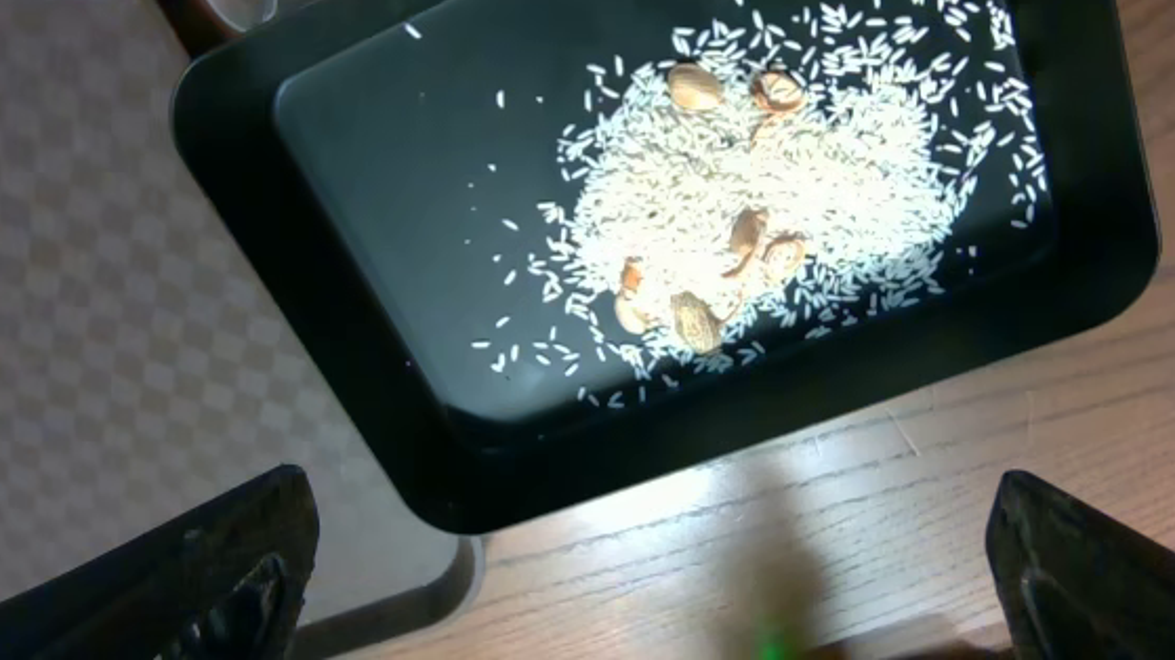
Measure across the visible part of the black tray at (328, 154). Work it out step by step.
Actual size ~ 26.8 cm
Edges: (271, 294), (1115, 12)
Size in the image = sqrt((1115 - 271)**2 + (294 - 12)**2) = 890 px
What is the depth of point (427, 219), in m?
0.254
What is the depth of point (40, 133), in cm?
24.7
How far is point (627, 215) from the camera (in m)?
0.247
